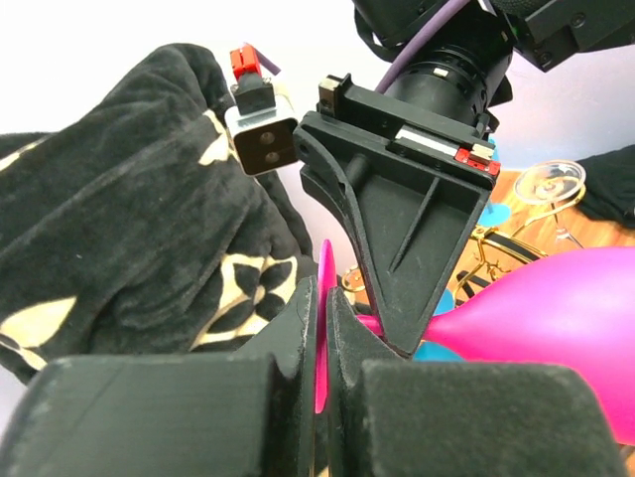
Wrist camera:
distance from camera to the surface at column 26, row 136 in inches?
17.2 in.
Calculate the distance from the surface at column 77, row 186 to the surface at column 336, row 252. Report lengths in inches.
22.8 in.
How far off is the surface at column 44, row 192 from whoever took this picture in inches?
14.1 in.
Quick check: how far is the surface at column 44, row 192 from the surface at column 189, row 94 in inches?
7.8 in.
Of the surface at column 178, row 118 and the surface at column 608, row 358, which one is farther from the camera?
The surface at column 178, row 118.
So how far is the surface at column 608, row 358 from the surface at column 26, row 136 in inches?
21.9 in.
